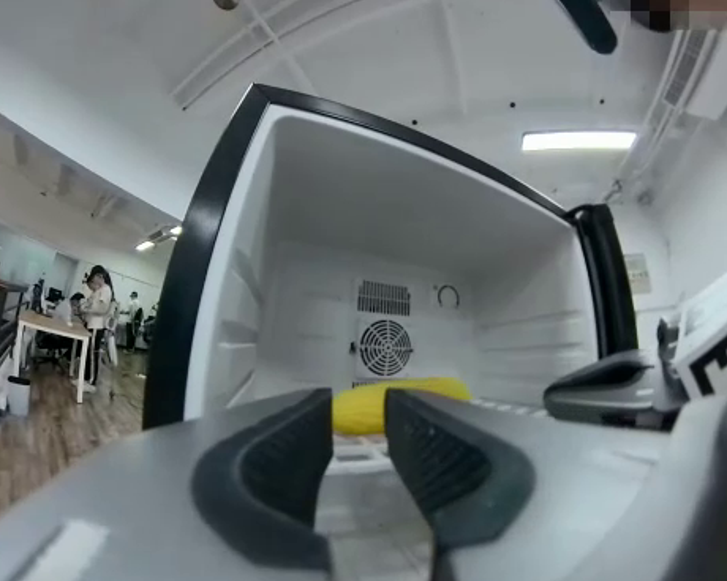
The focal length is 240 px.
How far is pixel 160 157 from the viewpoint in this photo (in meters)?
1.687

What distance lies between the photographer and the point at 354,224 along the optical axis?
28.7cm

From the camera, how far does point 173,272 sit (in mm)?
99

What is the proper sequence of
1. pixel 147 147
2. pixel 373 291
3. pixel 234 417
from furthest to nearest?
pixel 147 147, pixel 373 291, pixel 234 417

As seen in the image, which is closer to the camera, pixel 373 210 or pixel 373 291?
pixel 373 210

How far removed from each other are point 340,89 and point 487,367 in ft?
8.628

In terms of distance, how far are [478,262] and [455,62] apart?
238.6 centimetres

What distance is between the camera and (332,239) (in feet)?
1.071

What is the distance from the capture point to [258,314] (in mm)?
245

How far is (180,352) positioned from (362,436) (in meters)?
0.169

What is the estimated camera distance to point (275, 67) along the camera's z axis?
1523 millimetres

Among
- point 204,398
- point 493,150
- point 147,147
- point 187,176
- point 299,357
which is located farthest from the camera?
point 493,150

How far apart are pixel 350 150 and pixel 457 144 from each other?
9.650 feet

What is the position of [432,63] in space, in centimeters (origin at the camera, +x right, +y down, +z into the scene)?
(64.2, -203.3, 156.8)

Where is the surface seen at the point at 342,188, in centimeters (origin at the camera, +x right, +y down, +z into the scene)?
(-2.1, -10.0, 21.9)

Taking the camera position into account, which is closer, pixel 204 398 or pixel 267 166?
pixel 204 398

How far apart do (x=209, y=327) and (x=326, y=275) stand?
0.249 meters

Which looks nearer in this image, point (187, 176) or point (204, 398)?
point (204, 398)

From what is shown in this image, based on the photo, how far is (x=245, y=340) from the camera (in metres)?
0.184

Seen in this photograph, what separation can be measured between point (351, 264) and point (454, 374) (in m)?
0.256

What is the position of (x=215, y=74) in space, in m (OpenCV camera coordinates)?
(-1.375, -1.988, 1.472)

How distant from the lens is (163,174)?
69.58 inches

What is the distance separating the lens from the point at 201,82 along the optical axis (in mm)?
1521
